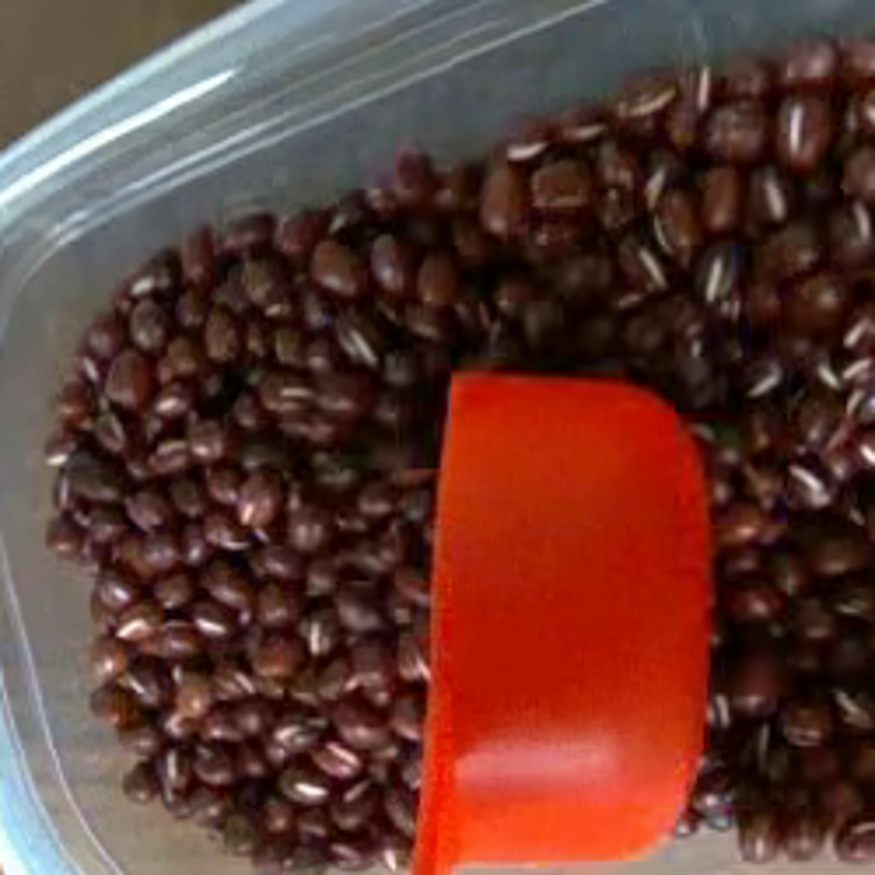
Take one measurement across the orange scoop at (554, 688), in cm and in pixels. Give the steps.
True span ≈ 2.7 cm
Endpoints: (431, 679), (704, 699)
Span in pixels = sqrt((704 - 431)^2 + (699 - 679)^2) = 274 px
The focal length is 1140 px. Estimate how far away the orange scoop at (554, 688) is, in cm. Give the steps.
Depth = focal length * true span / span in pixels = 1140 * 2.7 / 274 = 11.2 cm
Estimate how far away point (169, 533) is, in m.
0.16
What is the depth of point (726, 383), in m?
0.13
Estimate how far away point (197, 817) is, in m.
0.17
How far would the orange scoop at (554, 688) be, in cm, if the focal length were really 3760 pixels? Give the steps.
Depth = focal length * true span / span in pixels = 3760 * 2.7 / 274 = 37.1 cm
